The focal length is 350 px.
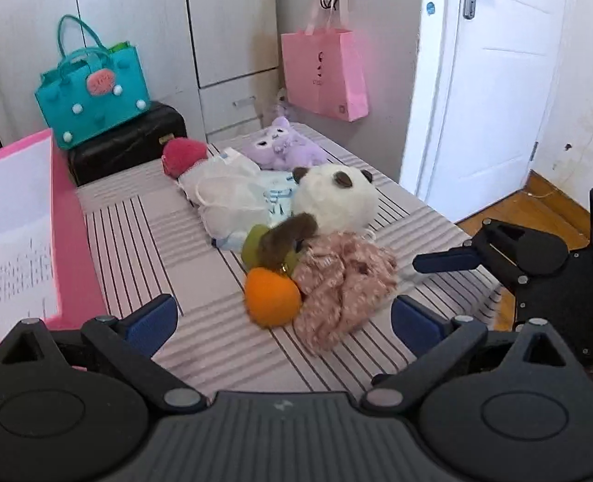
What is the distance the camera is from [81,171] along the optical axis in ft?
2.53

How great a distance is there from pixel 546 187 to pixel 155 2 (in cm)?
184.9

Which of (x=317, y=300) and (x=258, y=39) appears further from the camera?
(x=258, y=39)

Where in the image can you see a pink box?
(67, 228)

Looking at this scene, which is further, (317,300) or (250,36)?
(250,36)

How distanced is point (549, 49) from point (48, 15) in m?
1.77

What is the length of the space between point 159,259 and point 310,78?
0.88 m

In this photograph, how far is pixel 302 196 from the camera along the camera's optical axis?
0.30 m

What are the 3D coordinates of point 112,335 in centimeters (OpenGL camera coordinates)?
(-5.2, -2.8, -8.5)

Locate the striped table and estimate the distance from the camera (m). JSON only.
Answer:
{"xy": [150, 228], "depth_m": 0.344}

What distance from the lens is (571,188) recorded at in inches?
49.58

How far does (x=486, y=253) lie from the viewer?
22.4 centimetres

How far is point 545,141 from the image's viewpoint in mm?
1300

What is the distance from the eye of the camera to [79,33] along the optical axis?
71.7 cm

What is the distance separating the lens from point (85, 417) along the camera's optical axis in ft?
0.15

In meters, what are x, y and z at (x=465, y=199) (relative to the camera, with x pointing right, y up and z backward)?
(0.666, 0.154, -1.235)

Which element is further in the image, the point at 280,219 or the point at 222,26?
the point at 222,26

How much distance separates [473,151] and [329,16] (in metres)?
0.66

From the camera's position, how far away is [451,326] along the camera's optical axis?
4.05 inches
